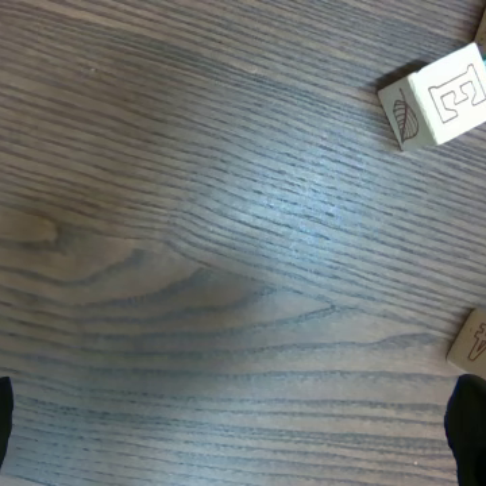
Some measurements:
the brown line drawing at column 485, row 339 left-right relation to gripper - right
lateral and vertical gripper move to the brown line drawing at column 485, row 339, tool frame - right by 124 millimetres, then down by 53 millimetres
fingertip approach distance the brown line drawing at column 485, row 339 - 87 millimetres
